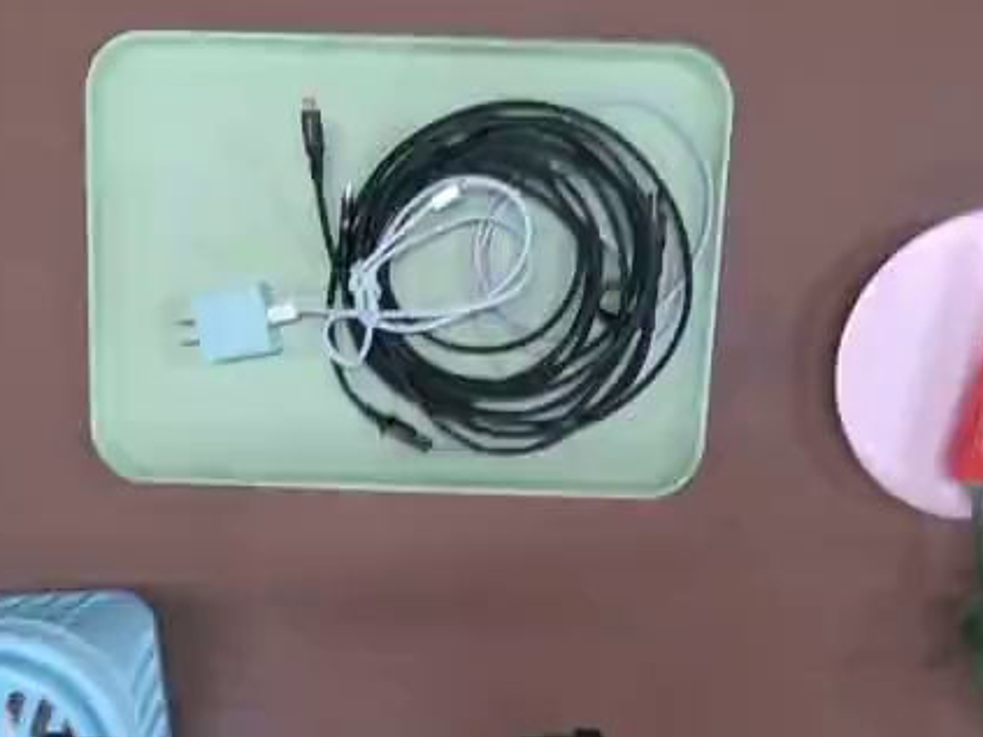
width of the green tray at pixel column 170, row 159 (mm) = 270
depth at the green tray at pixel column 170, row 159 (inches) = 21.2
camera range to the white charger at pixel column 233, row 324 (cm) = 55.0
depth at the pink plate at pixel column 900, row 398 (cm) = 55.0
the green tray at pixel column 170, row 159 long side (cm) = 38.3
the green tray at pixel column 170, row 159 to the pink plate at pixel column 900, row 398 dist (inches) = 18.4
